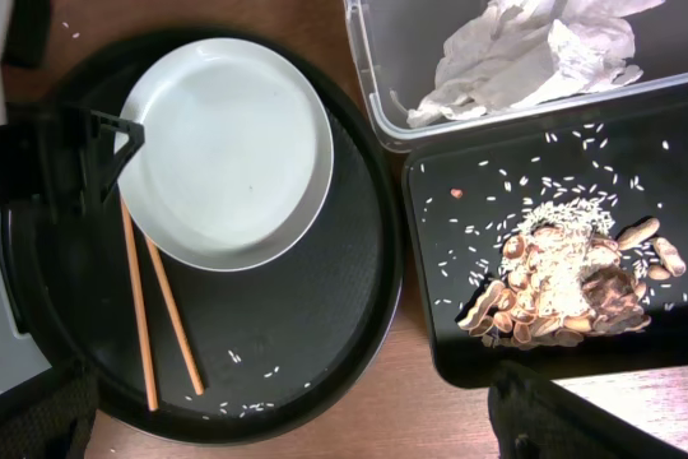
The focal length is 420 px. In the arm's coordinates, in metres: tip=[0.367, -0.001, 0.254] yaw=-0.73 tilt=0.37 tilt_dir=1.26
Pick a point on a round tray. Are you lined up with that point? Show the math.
Round tray: pixel (298, 313)
Spot straight below the gripper: (340, 242)
Offset right in the picture ≈ -0.035 m
Offset up in the picture ≈ -0.064 m
Picture right, in the arm's axes = (cos(yaw), sin(yaw)) = (cos(-0.73), sin(-0.73)) = (0.745, -0.667)
Picture up, in the arm's axes = (-sin(yaw), cos(yaw)) = (0.667, 0.745)
Move = offset right × picture right + offset up × picture up = -0.035 × (0.745, -0.667) + (-0.064) × (0.667, 0.745) = (-0.069, -0.024) m
Target = tip + move = (0.367, -0.001) + (-0.069, -0.024) = (0.298, -0.025) m
Length of the move = √((-0.069)² + (-0.024)²) = 0.073 m
Lined up (within 0.02 m)? 0.073 ≥ 0.02, so no
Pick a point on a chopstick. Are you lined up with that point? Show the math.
Chopstick: pixel (125, 212)
Spot straight below the gripper: (340, 242)
Offset right in the picture ≈ -0.196 m
Offset up in the picture ≈ 0.022 m
Picture right, in the arm's axes = (cos(yaw), sin(yaw)) = (cos(-0.73), sin(-0.73)) = (0.745, -0.667)
Picture up, in the arm's axes = (-sin(yaw), cos(yaw)) = (0.667, 0.745)
Move = offset right × picture right + offset up × picture up = -0.196 × (0.745, -0.667) + 0.022 × (0.667, 0.745) = (-0.131, 0.147) m
Target = tip + move = (0.367, -0.001) + (-0.131, 0.147) = (0.236, 0.146) m
Length of the move = √((-0.131)² + 0.147²) = 0.197 m
Lined up (within 0.02 m)? 0.197 ≥ 0.02, so no
